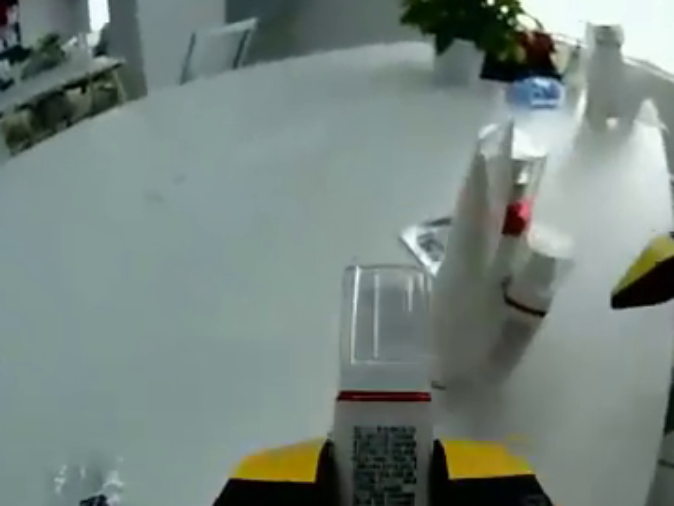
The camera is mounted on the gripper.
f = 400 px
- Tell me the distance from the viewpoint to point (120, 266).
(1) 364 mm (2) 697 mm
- (1) 364 mm
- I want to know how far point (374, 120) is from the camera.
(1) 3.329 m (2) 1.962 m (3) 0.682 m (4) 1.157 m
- (3) 0.682 m
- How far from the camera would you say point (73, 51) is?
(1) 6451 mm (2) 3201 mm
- (2) 3201 mm
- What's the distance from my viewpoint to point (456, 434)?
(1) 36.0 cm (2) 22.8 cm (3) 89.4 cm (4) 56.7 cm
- (2) 22.8 cm
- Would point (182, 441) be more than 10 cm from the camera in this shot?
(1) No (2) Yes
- (2) Yes
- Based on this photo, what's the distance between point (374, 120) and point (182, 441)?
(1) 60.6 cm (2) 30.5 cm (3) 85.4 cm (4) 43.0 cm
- (1) 60.6 cm
